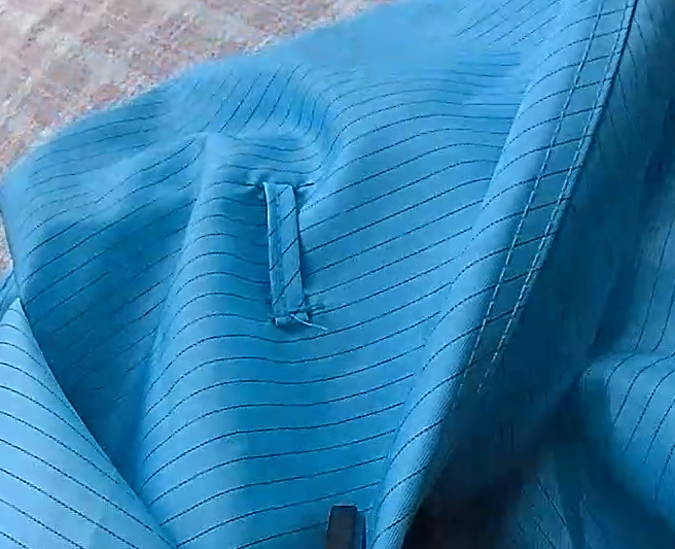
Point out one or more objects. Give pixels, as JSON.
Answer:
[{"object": "blue pinstriped garment", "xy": [412, 236]}]

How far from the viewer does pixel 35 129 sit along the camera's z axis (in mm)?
306

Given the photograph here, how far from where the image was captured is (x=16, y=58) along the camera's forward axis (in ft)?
1.072

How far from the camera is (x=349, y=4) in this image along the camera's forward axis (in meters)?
0.302

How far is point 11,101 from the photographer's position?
0.316 meters

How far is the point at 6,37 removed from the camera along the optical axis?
33.5 centimetres

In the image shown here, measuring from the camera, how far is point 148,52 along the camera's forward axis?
310mm
